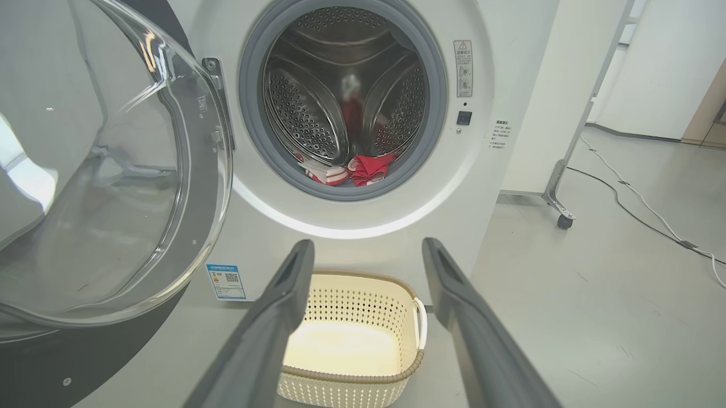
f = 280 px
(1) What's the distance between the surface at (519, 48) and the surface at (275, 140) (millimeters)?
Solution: 394 millimeters.
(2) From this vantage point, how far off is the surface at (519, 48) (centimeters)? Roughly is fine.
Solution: 37 centimeters.
